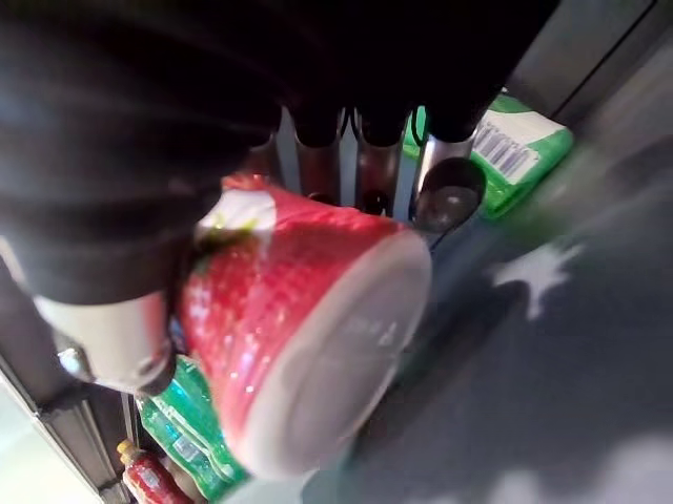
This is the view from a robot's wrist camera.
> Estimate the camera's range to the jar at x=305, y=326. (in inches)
approximately 2.5 inches
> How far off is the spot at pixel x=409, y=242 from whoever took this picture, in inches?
approximately 2.9 inches
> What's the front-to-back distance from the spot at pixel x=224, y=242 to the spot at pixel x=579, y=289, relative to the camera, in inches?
approximately 0.8 inches
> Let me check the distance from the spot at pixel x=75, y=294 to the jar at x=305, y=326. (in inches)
approximately 1.8 inches
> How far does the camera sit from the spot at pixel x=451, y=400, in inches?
approximately 4.5 inches
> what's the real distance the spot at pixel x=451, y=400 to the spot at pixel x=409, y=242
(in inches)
approximately 2.8 inches
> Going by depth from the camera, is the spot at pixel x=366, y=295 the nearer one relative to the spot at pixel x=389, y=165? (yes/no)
yes
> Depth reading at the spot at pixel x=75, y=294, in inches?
approximately 2.4 inches
